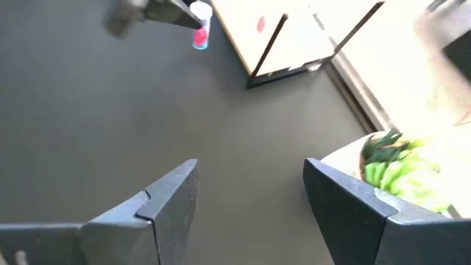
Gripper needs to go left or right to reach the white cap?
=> left
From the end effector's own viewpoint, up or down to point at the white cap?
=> up
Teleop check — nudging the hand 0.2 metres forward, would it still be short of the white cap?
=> yep
